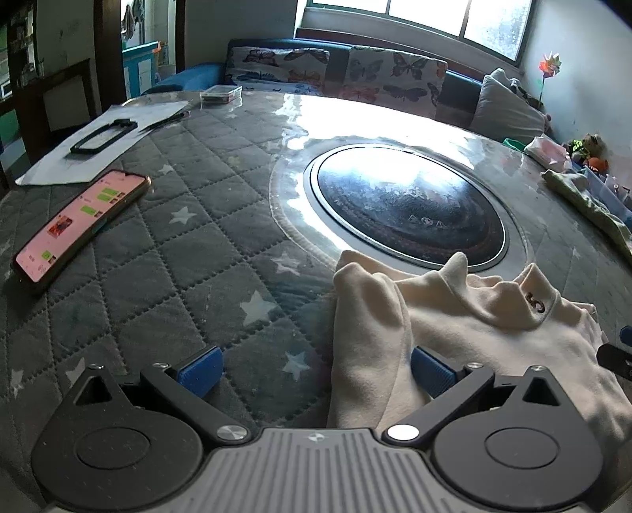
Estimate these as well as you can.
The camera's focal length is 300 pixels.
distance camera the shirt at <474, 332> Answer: 16.2 cm.
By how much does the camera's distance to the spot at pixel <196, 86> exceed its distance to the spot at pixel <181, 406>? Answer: 108.3 cm.
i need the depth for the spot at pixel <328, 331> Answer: 17.7 cm.
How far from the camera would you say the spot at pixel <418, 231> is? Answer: 26.1 cm.
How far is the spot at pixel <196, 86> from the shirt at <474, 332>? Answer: 157.1 cm.
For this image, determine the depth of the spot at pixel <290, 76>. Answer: 142.1 cm.
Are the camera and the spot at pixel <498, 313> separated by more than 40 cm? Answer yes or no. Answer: No.
